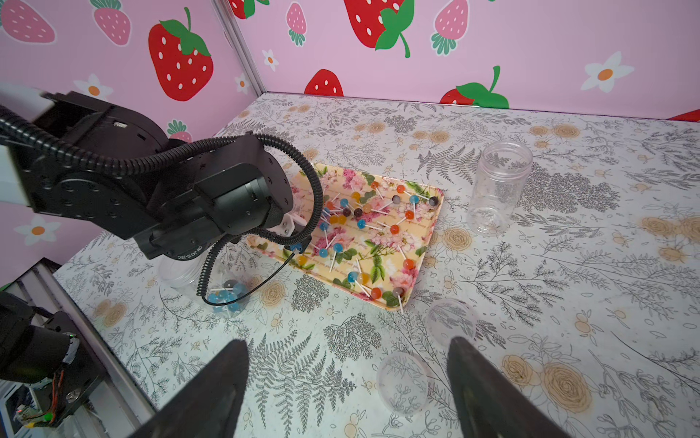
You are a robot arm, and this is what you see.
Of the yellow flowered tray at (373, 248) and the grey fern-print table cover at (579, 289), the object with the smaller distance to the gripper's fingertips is the yellow flowered tray.
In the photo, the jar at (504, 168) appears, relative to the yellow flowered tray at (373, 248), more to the right.
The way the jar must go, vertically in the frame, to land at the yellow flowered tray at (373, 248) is down.
